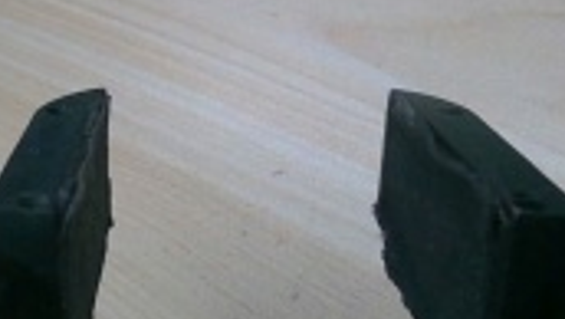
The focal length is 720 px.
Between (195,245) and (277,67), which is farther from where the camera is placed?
(277,67)

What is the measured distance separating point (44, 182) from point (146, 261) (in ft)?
0.31

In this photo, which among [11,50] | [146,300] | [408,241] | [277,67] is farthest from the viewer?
[11,50]

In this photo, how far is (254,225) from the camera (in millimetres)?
164

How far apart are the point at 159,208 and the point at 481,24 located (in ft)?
0.30

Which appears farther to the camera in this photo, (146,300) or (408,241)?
(146,300)

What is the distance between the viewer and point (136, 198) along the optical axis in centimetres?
17.3

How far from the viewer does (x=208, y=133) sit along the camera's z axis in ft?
0.59

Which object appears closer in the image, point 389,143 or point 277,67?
point 389,143

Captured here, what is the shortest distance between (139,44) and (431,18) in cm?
8.1

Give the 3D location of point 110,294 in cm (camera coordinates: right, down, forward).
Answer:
(-3.9, 3.0, 16.1)

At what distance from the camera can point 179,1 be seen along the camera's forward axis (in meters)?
0.21

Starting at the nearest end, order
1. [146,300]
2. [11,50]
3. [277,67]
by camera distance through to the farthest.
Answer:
[146,300] < [277,67] < [11,50]

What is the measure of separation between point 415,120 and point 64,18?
154 millimetres

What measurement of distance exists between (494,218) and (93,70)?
0.15m

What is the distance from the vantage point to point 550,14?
182 millimetres

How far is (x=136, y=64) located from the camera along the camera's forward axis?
198 mm

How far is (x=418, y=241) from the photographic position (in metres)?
0.09

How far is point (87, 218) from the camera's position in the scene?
79mm

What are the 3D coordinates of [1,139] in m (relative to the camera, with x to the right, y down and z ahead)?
(-0.079, -0.005, 0.192)

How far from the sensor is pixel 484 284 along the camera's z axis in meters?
0.08

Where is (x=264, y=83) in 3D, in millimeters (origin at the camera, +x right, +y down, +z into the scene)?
(-5, -20, 186)

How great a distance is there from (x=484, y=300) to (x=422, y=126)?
2.3 cm
